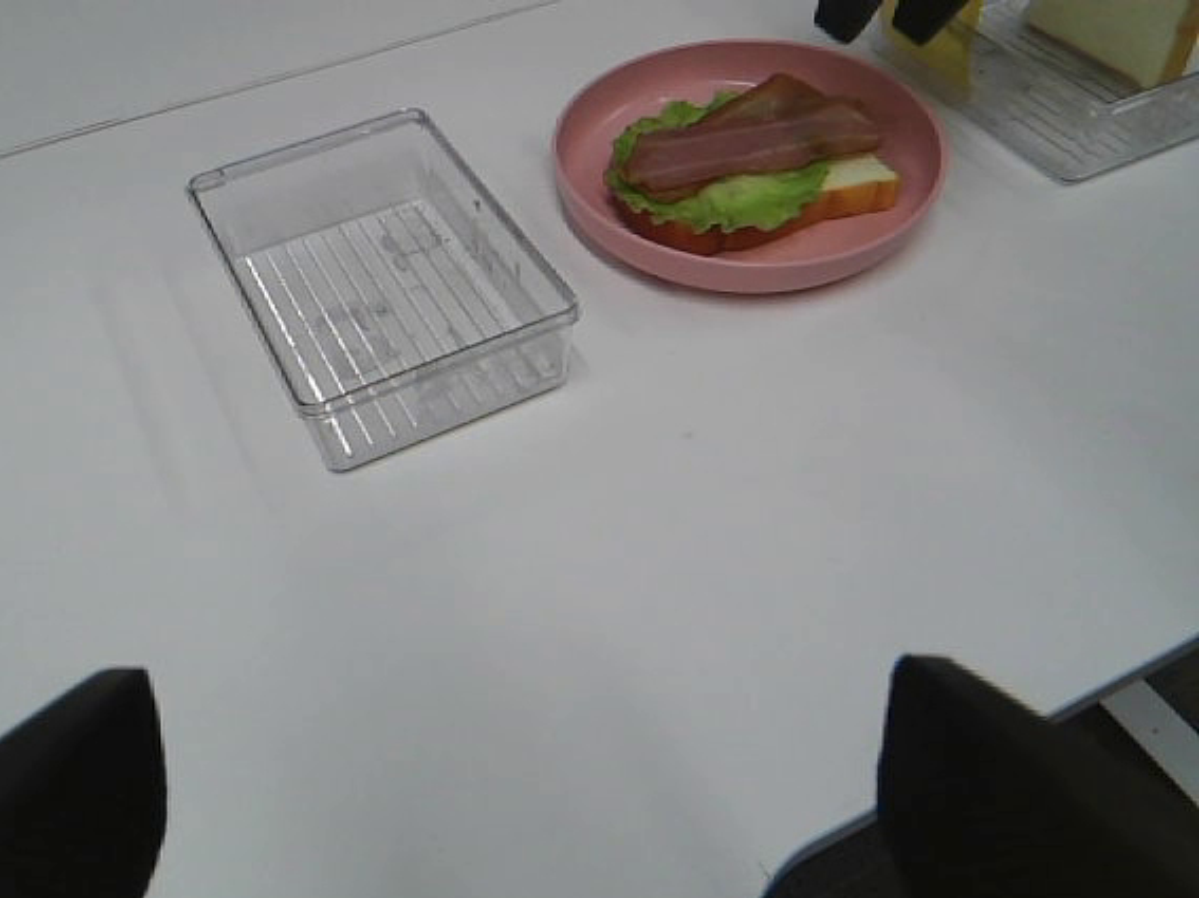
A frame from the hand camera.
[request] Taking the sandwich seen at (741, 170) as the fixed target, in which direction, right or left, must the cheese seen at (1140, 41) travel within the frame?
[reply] left
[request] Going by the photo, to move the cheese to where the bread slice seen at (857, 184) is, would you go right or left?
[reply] left
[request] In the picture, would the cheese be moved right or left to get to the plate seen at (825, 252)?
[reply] left
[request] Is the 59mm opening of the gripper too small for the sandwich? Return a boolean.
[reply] True
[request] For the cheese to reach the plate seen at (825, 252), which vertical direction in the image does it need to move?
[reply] down
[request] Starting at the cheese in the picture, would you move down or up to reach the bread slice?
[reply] down
